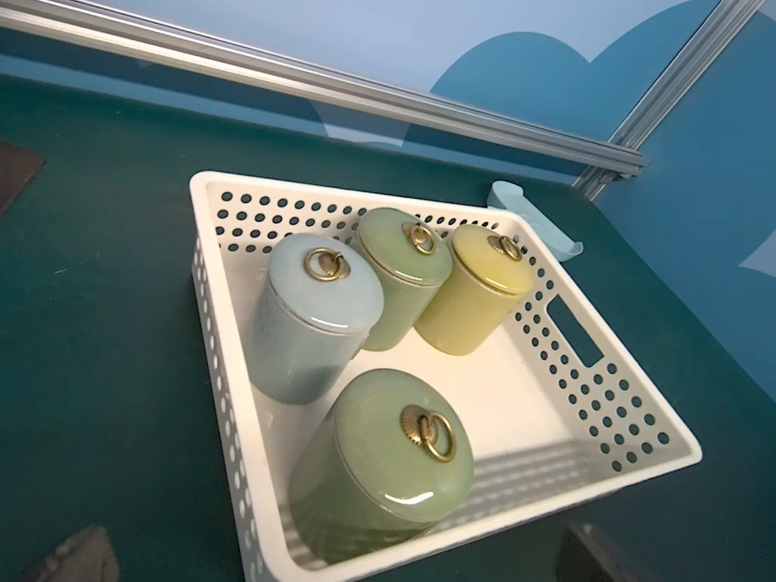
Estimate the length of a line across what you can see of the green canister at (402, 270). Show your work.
True size ≈ 8.5 cm
Endpoints: (395, 209), (410, 327)
Size in pixels = √((410 − 395)² + (327 − 209)²) = 119 px
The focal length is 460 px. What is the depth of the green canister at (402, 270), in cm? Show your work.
Distance from the camera = focal length × true size / size in pixels = 460 × 8.5 / 119 = 32.9 cm
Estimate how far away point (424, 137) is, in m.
0.653
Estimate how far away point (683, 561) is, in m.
0.362
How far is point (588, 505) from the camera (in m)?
0.360
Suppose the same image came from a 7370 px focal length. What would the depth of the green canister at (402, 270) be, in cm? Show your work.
Distance from the camera = focal length × true size / size in pixels = 7370 × 8.5 / 119 = 526.4 cm
